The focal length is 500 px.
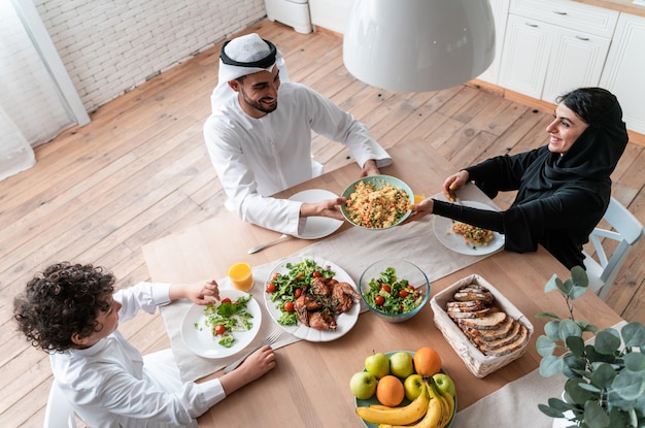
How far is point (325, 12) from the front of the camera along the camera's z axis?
4379 mm

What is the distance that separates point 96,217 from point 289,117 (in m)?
1.73

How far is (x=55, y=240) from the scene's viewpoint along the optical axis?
3061mm

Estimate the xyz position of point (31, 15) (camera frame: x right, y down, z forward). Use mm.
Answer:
(-1944, -1321, 3328)

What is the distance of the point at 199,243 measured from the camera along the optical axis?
5.77ft

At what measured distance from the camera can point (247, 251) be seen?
67.7 inches

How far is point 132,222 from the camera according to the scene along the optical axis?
313 cm

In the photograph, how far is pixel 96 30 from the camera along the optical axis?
373 cm

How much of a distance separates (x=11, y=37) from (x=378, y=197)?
9.93ft

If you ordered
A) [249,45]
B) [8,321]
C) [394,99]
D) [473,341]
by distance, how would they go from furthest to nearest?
[394,99] → [8,321] → [249,45] → [473,341]

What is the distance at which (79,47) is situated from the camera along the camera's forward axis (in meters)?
3.71

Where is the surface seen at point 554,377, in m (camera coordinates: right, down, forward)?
(0.60, 0.43, 1.30)

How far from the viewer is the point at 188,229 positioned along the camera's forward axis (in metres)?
1.82

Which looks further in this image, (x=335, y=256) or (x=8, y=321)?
(x=8, y=321)

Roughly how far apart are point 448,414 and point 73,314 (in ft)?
3.29

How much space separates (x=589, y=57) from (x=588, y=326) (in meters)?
2.66

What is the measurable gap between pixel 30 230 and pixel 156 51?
1.86m

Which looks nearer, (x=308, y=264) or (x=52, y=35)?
(x=308, y=264)

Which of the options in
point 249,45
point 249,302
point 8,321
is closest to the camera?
point 249,302

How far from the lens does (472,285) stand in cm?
142

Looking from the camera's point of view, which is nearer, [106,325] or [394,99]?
[106,325]

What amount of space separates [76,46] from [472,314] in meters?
3.57

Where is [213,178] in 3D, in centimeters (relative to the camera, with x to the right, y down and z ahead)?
(-73, -24, 335)
